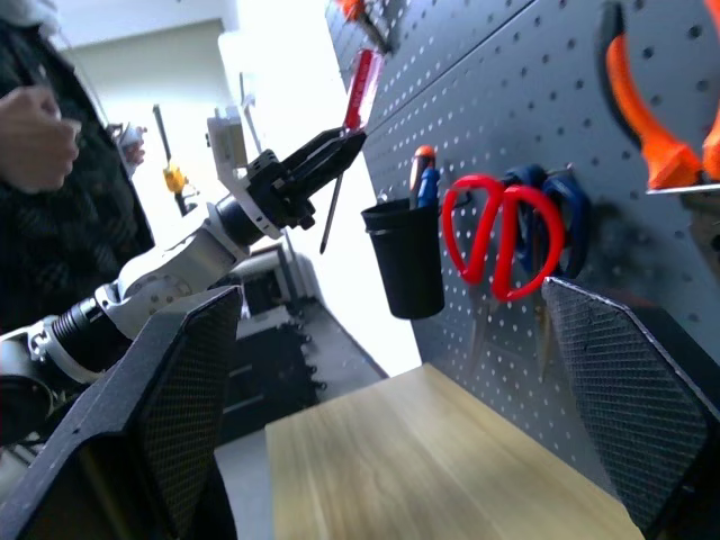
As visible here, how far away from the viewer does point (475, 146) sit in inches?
15.65

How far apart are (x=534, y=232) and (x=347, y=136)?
0.536 feet

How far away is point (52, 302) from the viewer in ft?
2.313

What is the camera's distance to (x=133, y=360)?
0.067 m

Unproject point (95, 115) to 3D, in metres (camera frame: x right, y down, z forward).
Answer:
(-0.486, -0.290, 0.824)

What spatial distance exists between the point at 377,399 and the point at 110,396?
681 mm

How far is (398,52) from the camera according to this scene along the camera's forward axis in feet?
1.623

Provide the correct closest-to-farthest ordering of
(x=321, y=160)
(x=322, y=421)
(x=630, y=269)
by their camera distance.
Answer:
(x=630, y=269) < (x=321, y=160) < (x=322, y=421)

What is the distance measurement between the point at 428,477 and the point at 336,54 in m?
0.625

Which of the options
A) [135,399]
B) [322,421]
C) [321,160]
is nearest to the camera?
[135,399]

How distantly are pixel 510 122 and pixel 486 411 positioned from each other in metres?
0.381

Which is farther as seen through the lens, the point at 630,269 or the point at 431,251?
the point at 431,251

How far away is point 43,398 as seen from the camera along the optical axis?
1.073 ft

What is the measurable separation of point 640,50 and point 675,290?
0.131 meters

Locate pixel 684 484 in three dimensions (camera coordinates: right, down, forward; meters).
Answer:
(0.047, 0.030, 0.063)

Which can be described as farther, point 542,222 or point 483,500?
point 483,500

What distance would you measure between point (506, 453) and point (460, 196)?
28.3cm

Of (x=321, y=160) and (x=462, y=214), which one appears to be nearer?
(x=321, y=160)

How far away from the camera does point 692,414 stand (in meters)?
0.061

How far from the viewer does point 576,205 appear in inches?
11.30

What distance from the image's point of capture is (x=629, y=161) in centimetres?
25.0

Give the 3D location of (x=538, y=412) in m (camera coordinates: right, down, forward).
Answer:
(0.187, 0.145, 0.450)

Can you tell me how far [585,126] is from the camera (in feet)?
0.901
